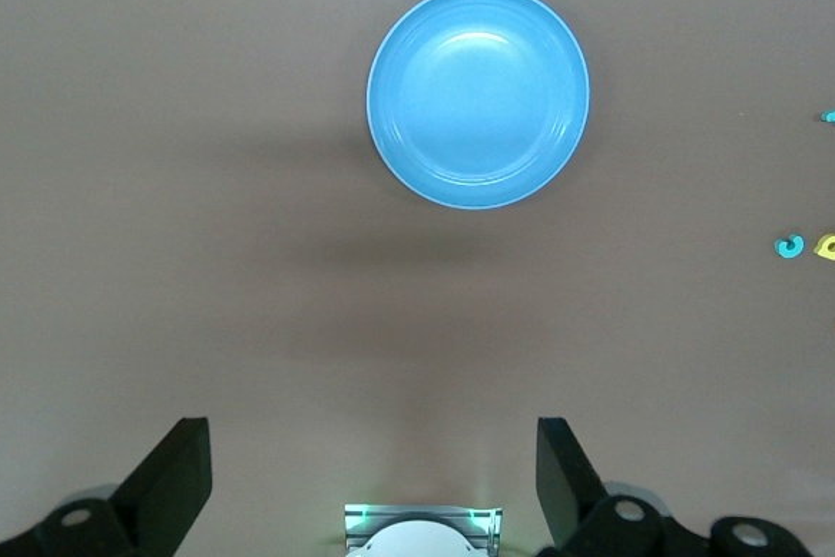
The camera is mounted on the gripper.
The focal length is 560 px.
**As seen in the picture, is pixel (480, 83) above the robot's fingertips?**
yes

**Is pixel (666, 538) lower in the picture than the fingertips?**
yes

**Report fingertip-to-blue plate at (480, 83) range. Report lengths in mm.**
about 394 millimeters

